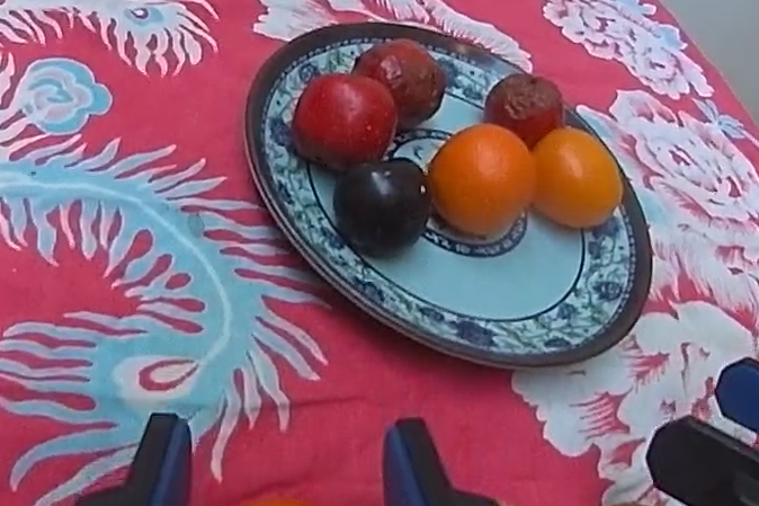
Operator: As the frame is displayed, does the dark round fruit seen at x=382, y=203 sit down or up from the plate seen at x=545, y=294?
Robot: up
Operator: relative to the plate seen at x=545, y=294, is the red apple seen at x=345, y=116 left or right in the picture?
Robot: left
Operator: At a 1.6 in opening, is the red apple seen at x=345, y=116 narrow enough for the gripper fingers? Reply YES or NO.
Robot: YES.
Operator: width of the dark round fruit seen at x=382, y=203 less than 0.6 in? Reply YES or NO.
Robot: NO.
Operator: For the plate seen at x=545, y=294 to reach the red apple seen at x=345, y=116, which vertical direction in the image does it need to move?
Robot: up
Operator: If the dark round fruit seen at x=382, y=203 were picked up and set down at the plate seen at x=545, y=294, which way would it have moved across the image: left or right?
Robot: right
